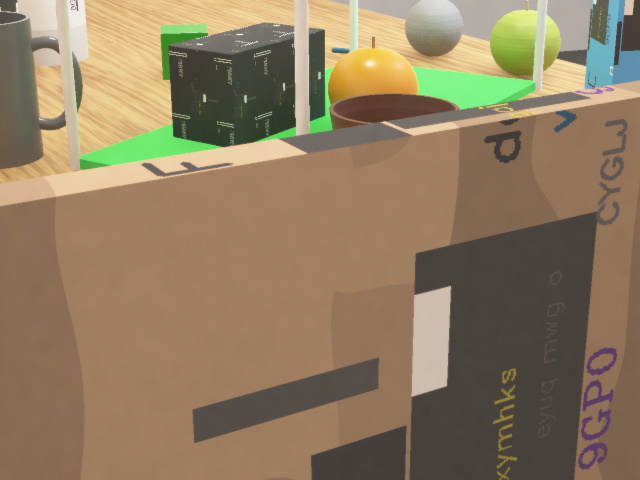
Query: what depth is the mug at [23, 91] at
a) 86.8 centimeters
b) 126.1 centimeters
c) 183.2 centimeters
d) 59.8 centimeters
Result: a
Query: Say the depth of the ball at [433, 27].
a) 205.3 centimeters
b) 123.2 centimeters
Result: b
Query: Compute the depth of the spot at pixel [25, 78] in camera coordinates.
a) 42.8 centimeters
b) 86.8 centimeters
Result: b
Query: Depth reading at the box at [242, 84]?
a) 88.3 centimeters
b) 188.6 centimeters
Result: a
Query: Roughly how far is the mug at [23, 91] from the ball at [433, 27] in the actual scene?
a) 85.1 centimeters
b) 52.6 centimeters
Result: b
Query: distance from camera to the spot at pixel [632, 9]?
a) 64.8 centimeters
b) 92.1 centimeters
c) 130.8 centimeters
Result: b
